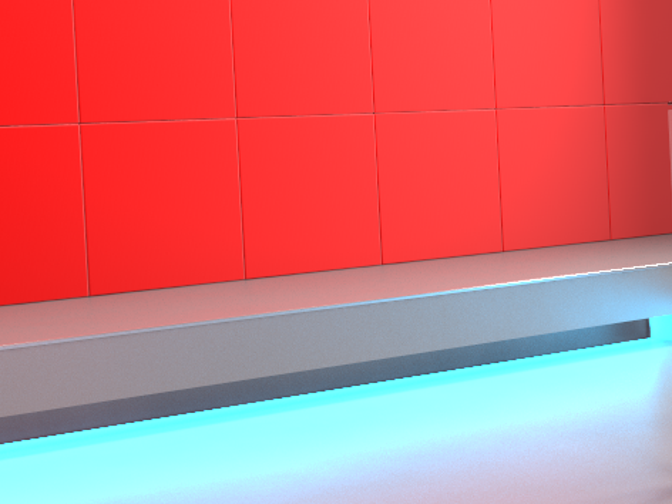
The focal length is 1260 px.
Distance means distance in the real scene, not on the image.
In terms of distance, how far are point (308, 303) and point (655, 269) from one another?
112 centimetres

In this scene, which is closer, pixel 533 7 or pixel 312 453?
pixel 312 453

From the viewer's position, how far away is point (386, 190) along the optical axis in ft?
13.6

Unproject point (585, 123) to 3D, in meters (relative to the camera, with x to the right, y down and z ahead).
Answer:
(0.91, -0.47, 4.58)

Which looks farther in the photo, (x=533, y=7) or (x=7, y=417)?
(x=533, y=7)

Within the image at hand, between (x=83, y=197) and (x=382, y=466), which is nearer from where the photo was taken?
(x=382, y=466)

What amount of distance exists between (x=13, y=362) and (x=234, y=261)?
1217 millimetres

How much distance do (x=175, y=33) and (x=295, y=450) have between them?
1.55 m

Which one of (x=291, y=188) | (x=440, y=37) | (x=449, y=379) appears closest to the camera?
(x=449, y=379)

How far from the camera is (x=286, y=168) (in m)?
3.97

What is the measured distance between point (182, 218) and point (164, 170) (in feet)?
0.51

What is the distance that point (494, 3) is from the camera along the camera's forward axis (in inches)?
171

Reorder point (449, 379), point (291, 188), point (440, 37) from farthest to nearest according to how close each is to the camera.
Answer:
point (440, 37) → point (291, 188) → point (449, 379)

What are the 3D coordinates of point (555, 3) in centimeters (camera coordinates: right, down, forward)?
(79, -89, 449)

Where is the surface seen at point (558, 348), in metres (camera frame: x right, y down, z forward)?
(0.66, 0.28, 3.78)

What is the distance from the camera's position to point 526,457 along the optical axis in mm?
2558

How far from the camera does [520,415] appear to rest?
2.95m

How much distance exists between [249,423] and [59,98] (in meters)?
1.17

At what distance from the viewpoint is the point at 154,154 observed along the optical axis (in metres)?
3.75

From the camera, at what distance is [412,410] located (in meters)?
3.07

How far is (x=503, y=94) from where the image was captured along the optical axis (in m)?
4.39

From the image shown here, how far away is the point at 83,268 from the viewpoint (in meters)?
3.65

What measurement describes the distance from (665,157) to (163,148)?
2.05m
